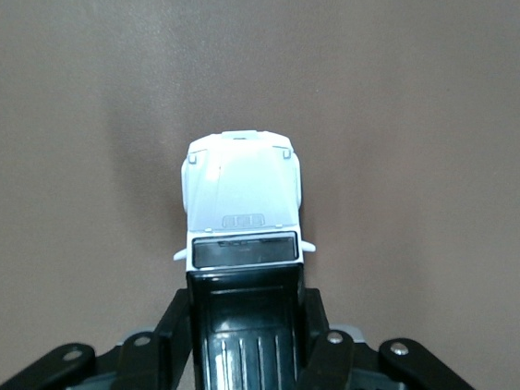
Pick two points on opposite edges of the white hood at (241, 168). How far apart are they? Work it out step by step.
Real size: about 4.3 cm
Edge pixels: (241, 131), (241, 231)
Apparent size = 231 - 131 = 100 px
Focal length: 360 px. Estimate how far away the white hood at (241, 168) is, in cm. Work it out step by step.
Distance from the camera = focal length * real size / apparent size = 360 * 4.3 / 100 = 15.5 cm
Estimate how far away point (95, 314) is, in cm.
17.5
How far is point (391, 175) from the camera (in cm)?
18.6
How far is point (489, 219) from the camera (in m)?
0.192
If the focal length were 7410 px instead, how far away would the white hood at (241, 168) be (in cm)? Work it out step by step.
Distance from the camera = focal length * real size / apparent size = 7410 * 4.3 / 100 = 318.6 cm
